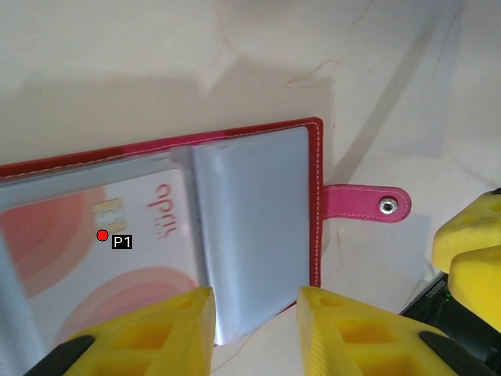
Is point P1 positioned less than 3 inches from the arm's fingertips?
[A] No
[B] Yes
[B]
